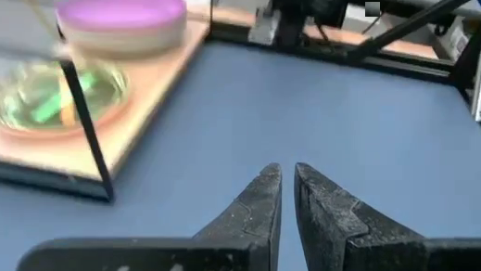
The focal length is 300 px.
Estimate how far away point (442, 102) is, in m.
0.56
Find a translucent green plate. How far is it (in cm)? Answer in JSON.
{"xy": [30, 106], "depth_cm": 35.3}
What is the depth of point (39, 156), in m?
0.31
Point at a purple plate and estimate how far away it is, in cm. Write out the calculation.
Location: (107, 9)
Opposite edges: (57, 10), (185, 10)
Size in pixels = 185 - 57 = 128 px
True size: about 18.4 cm
Distance from the camera = focal length * true size / size in pixels = 300 * 18.4 / 128 = 43.1 cm
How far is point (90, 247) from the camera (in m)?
0.04
